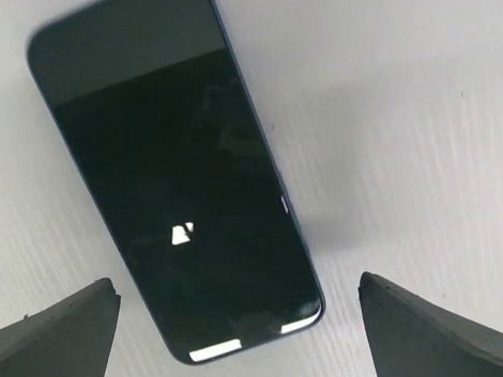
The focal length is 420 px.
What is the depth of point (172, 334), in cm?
18.8
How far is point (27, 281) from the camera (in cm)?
18.4
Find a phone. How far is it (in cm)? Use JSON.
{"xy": [137, 75], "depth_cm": 14.9}
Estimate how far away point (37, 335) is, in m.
0.093
